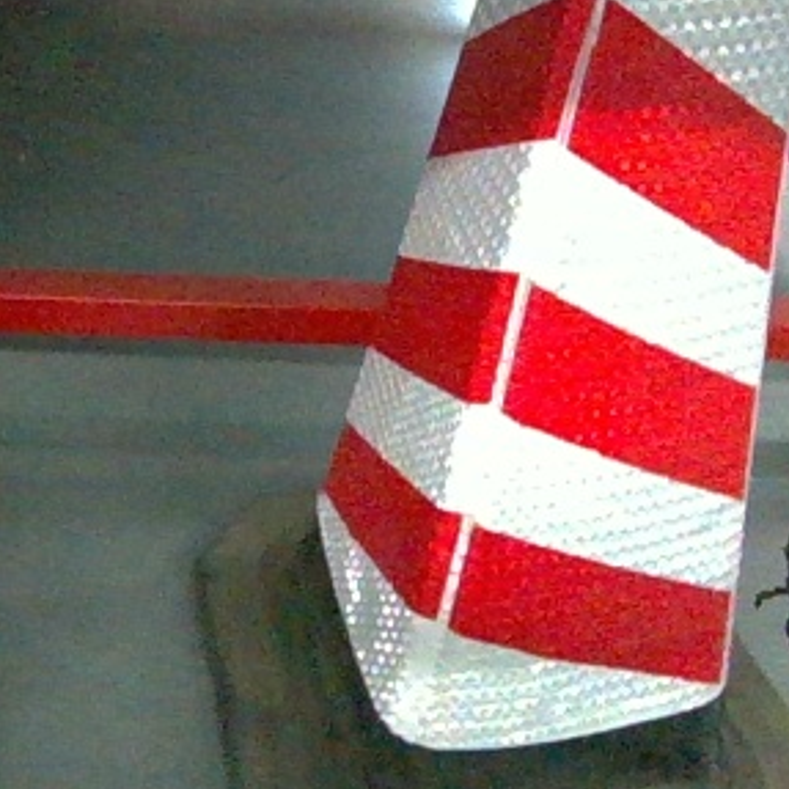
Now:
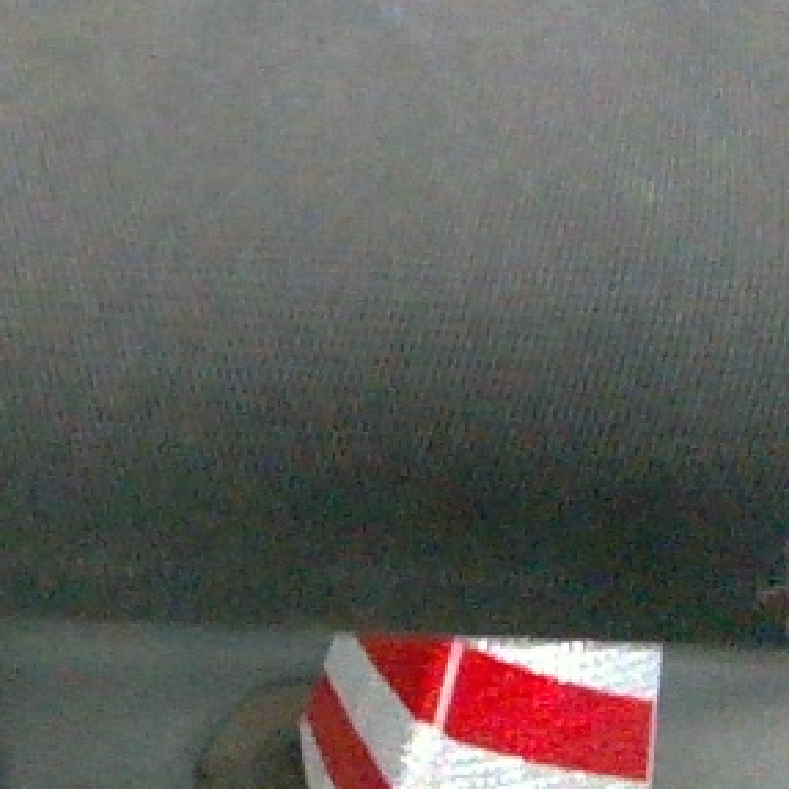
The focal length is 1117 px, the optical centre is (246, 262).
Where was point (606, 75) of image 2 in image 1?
out of view
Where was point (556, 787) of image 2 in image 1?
[637, 496]
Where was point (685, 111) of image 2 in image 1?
out of view
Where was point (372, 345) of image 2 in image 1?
out of view
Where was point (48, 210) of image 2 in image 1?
out of view
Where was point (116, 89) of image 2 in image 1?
out of view
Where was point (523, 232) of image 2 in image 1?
out of view
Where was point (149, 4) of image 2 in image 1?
out of view
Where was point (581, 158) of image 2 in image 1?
out of view
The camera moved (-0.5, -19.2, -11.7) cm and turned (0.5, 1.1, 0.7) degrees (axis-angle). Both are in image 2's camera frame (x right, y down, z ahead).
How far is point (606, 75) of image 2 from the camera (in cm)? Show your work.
Same point in image 1: out of view, so can't triangulate
Depth ≈ 24.8 cm
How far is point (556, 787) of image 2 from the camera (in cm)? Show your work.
Same point in image 1: (637, 496)
Lens distortion: small
Corrected for the turn = (637, 496) rotated by (-0.5, -1.1, -0.7) degrees = (617, 500)
Disparity in y = 500 - 787 = -287 px
Pixels from centre = 500 - 262 = 238 px
Depth = (focal length * move down - pixels from centre * move ahead) / disparity = (1117 * (-19.2) - 238 * (-11.7)) / (-287) = (-21446.4 - (-2784.6)) / (-287) = -18661.8 / (-287) = 65.0 cm
